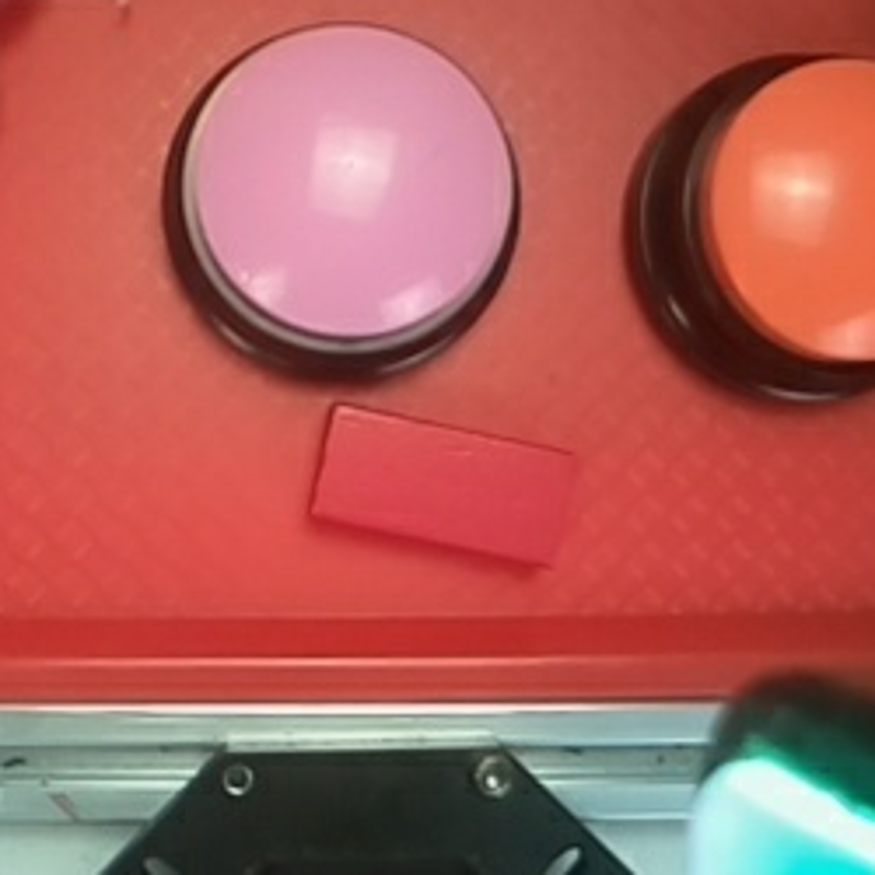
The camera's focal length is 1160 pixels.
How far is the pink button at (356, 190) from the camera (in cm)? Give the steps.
Physical size: about 7.7 cm
Opposite edges: (180, 190), (516, 190)
Size in the image = 516 - 180 = 336 px
Distance = focal length * physical size / size in the image = 1160 * 7.7 / 336 = 26.6 cm
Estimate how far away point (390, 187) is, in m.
0.26
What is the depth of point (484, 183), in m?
0.26
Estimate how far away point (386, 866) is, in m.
0.26
